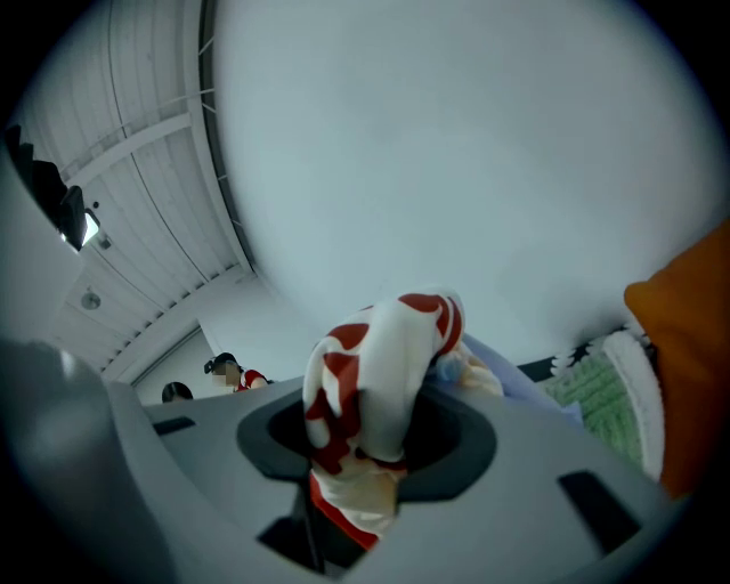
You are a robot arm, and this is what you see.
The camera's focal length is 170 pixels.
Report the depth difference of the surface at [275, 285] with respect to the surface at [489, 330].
~133.0 cm

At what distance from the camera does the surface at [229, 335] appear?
~148.7 cm

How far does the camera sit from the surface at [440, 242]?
~29.0 cm

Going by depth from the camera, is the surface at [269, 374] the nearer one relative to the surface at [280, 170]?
Nope

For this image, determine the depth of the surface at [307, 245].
~67.1 cm

